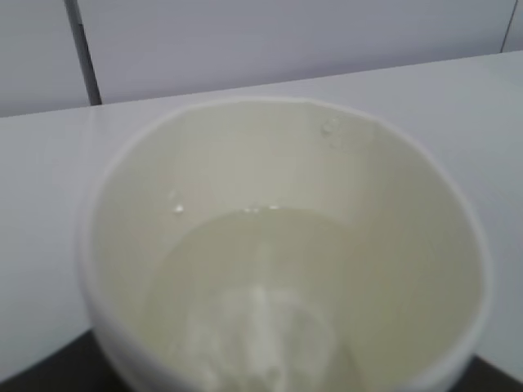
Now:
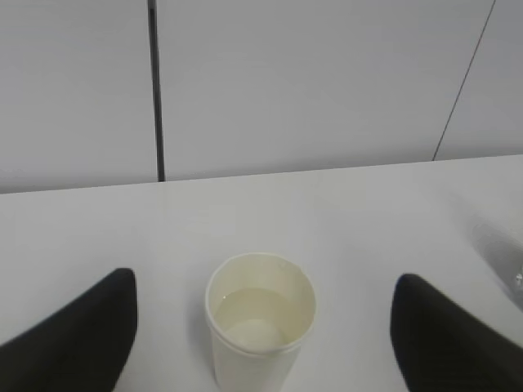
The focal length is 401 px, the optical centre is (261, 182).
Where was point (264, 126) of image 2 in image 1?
out of view
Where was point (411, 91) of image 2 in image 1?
out of view
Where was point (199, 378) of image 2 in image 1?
out of view
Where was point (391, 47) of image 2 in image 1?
out of view
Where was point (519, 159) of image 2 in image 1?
out of view
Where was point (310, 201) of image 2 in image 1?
[340, 104]
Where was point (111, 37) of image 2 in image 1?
out of view
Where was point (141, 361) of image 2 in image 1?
out of view
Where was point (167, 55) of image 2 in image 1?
out of view
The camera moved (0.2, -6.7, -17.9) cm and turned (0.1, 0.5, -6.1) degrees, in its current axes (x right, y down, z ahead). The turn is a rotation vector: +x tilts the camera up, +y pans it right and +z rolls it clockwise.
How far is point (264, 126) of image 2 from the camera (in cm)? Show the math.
Same point in image 1: out of view, so can't triangulate
Depth by eye: about 46.1 cm
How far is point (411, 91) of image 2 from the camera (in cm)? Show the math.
Same point in image 1: out of view, so can't triangulate
Depth by eye: about 49.2 cm
